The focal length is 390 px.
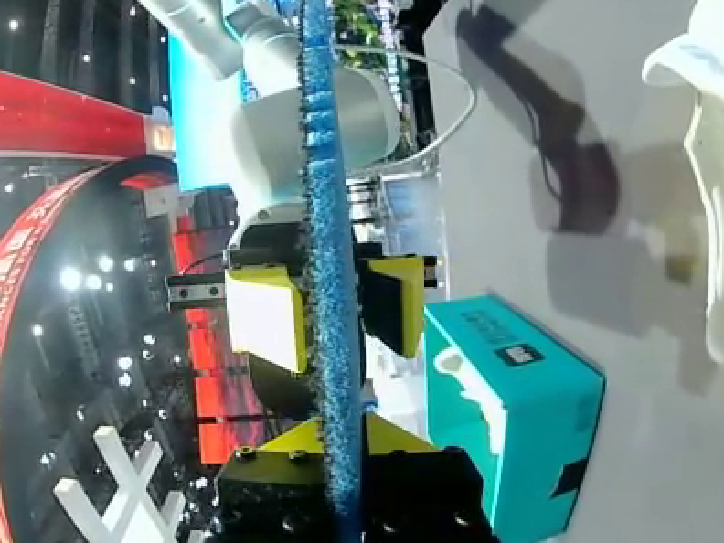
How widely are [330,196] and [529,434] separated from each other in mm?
413

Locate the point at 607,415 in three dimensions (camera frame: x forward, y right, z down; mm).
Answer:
(374, 295, 174)

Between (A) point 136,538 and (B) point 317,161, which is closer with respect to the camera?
(B) point 317,161

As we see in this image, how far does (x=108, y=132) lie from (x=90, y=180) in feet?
2.49

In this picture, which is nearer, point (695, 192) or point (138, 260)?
point (695, 192)

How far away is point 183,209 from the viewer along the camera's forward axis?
21.649 ft

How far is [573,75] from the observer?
35.9cm

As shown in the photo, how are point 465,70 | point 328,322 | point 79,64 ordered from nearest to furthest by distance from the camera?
point 328,322, point 465,70, point 79,64

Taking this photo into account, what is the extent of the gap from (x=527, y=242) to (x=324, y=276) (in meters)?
0.54

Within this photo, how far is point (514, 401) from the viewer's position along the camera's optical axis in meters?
0.38

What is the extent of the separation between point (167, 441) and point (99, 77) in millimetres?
6604

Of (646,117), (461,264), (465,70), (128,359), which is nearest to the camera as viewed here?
(646,117)

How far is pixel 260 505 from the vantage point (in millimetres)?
70

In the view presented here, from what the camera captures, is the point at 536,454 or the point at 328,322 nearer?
the point at 328,322

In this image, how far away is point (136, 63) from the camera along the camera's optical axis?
5.48 m

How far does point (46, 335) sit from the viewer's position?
391.1 cm

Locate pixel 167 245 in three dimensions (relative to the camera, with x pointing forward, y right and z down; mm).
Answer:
(6614, -3650, -482)

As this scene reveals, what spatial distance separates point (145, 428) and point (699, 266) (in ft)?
24.57

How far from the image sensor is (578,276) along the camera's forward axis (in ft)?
1.41

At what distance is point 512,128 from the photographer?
534 millimetres

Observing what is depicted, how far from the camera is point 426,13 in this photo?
257.4cm

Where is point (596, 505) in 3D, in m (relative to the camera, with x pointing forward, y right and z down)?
(0.377, 0.313, 0.314)

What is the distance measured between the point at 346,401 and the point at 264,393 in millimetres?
145
